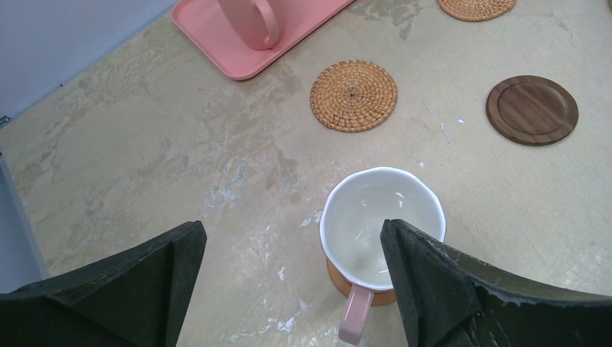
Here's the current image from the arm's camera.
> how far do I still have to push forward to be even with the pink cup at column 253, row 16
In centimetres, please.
32 centimetres
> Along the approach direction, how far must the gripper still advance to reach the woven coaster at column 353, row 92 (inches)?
10 inches
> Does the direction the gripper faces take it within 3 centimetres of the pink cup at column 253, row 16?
Nope
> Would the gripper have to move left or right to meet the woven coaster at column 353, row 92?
Right
